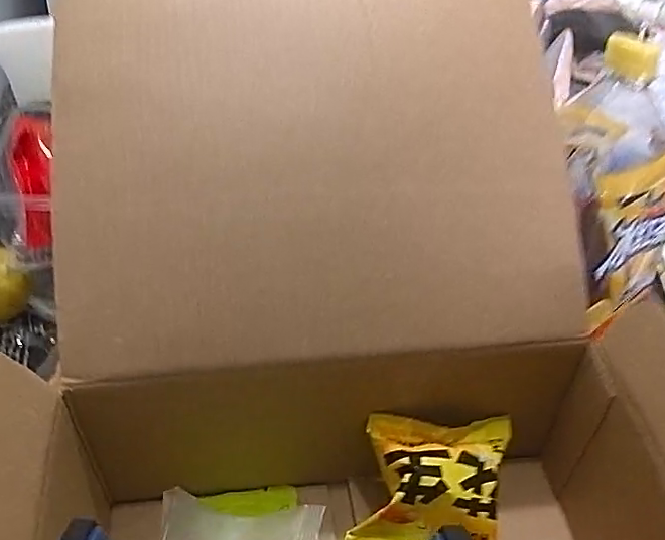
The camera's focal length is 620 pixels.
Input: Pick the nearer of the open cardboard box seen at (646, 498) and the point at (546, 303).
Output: open cardboard box seen at (646, 498)
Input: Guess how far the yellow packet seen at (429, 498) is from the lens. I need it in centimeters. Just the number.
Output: 25.1
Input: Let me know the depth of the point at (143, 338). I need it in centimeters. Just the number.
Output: 23.8
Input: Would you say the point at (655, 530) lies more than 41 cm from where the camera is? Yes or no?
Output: no
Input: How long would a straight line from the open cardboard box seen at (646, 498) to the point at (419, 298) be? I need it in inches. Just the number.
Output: 5.0
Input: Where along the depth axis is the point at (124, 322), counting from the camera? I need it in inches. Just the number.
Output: 9.3
